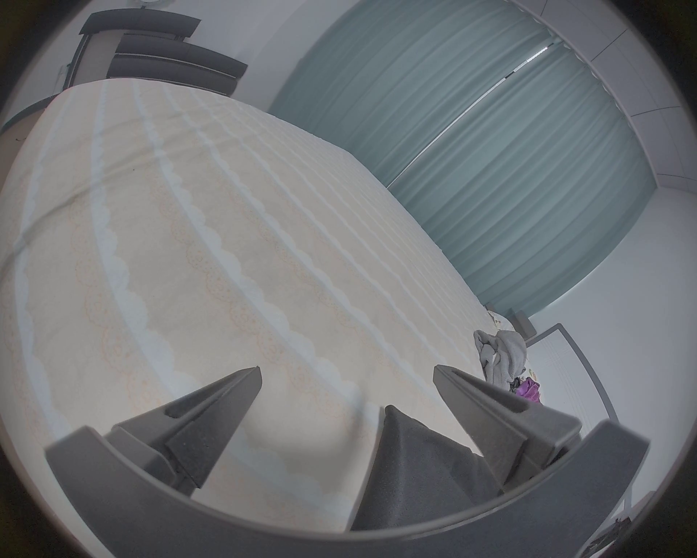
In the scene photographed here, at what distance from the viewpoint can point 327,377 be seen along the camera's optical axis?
0.134 metres

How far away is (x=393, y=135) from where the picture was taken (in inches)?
47.77

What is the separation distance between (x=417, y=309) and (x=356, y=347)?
0.590ft

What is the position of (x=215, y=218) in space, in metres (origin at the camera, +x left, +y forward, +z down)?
(0.120, 0.144, -0.055)

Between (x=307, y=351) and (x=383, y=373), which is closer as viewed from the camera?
(x=307, y=351)

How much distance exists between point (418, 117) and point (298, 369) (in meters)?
1.695

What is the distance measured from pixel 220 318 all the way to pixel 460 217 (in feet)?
5.161

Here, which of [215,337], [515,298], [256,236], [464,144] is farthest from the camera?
[515,298]

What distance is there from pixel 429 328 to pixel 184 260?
33.6cm

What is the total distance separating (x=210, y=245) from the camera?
0.128 metres

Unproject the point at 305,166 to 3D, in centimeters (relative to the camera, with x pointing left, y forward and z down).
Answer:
(9.2, 36.7, -24.5)

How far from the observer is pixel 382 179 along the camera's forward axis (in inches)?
54.44

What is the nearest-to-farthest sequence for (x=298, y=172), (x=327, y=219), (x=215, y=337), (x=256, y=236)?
(x=215, y=337)
(x=256, y=236)
(x=327, y=219)
(x=298, y=172)

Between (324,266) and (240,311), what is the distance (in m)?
0.109

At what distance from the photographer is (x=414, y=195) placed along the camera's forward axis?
1.343 metres

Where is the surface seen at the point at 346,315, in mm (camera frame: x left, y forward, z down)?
(2, 187, 37)

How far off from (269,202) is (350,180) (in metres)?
0.429

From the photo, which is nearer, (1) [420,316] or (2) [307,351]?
(2) [307,351]

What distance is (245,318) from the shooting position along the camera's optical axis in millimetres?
118

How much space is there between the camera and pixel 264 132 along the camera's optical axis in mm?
351

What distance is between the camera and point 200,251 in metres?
0.119

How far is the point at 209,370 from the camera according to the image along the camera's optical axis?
3.33 inches

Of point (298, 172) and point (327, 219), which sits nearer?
point (327, 219)
